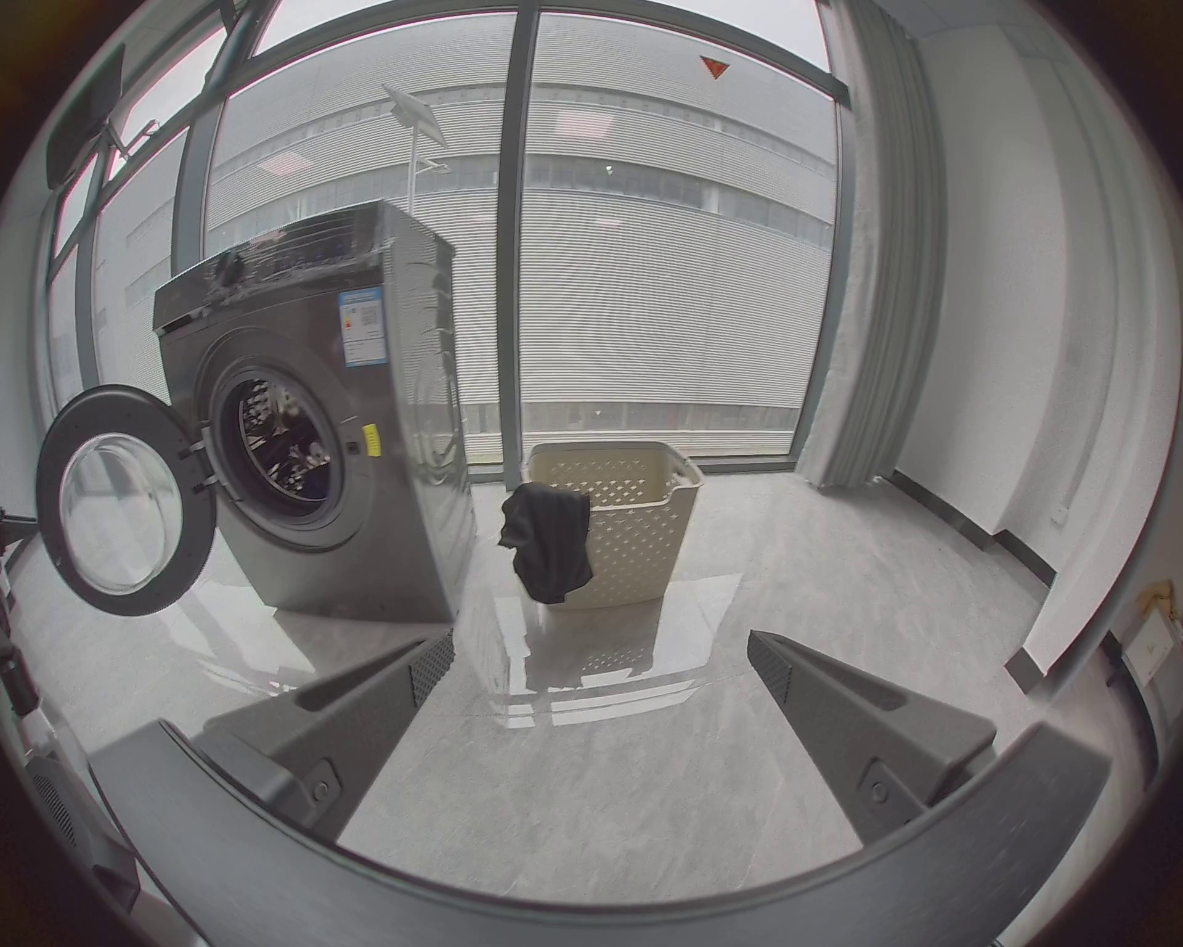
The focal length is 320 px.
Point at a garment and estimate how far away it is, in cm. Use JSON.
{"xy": [548, 521], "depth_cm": 57.4}
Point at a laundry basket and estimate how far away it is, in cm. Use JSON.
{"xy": [642, 484], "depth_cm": 89.2}
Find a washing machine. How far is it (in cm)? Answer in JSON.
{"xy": [310, 343], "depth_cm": 36.6}
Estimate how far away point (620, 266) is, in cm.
107.1
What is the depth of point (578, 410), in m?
1.318
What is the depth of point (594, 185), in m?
0.909
